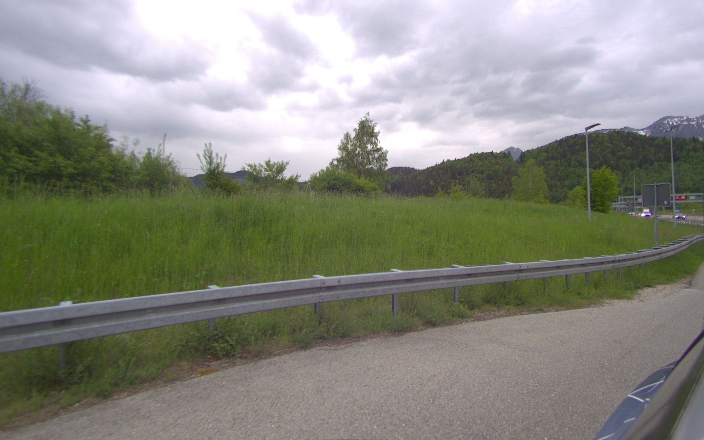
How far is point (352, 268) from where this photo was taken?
285 inches

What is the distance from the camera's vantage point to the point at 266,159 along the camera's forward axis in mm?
17857

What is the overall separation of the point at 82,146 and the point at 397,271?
9953 mm

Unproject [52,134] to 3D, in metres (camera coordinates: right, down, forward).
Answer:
(-8.70, -2.31, 10.73)

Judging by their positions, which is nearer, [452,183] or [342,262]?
[342,262]

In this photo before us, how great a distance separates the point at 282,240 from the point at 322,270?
134cm

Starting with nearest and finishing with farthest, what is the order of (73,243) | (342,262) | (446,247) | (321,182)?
(73,243)
(342,262)
(446,247)
(321,182)

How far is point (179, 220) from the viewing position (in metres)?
7.77

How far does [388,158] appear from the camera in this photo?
4241 cm

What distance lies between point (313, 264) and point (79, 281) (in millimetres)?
3869

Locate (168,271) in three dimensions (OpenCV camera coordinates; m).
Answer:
(-2.91, 0.87, 5.92)

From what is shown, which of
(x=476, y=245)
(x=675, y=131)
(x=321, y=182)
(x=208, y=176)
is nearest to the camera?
(x=476, y=245)

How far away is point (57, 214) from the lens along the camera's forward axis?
6632mm

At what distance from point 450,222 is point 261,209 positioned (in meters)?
6.18

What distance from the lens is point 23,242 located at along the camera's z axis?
18.0ft

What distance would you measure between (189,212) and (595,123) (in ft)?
78.3

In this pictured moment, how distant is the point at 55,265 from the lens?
5.44 m

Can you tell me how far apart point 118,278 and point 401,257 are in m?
5.38

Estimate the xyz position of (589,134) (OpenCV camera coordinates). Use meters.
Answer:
(14.83, -4.79, 22.32)

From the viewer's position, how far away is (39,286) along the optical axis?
5079 mm

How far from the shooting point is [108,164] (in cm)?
1231

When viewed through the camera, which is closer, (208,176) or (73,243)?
(73,243)

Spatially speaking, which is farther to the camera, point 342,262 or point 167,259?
point 342,262
